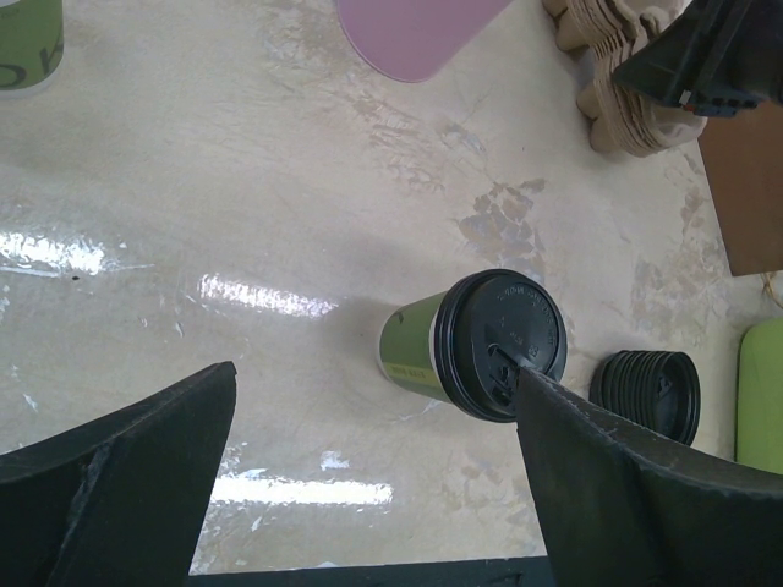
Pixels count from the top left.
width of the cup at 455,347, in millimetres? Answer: About 111 millimetres
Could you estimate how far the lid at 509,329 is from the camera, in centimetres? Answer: About 26.8 centimetres
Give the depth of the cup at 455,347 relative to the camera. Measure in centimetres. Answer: About 25.2 centimetres
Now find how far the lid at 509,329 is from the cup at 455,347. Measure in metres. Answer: About 0.037 metres
